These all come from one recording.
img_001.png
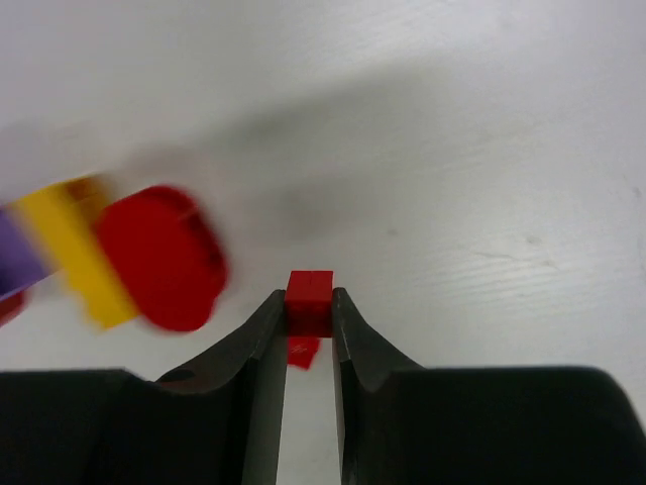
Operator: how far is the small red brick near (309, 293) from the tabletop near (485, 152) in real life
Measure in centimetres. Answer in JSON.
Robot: {"value_cm": 9.9}
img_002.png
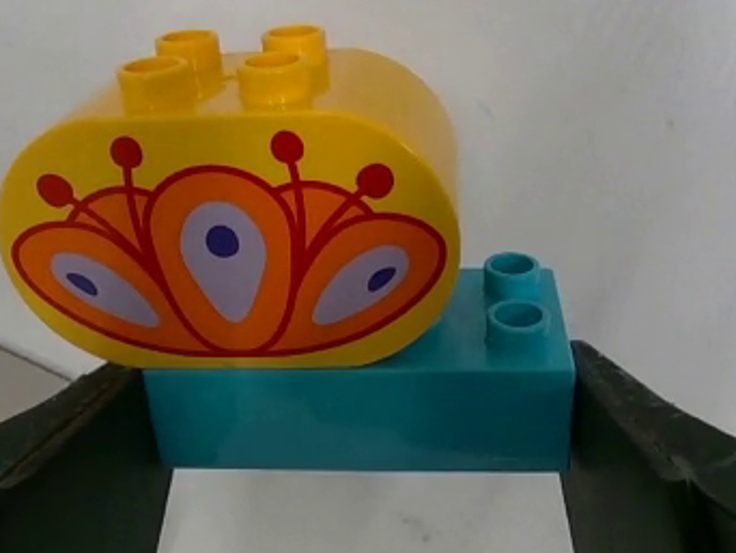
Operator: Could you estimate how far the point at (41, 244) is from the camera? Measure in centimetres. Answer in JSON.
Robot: {"value_cm": 11.5}
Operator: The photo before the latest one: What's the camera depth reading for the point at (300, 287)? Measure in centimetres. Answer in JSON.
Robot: {"value_cm": 13.7}
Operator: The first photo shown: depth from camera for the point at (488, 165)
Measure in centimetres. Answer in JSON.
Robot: {"value_cm": 17.1}
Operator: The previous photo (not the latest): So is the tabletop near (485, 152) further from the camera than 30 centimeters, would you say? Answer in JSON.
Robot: {"value": false}
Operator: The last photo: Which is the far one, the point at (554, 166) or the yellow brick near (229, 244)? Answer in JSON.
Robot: {"value": "point at (554, 166)"}
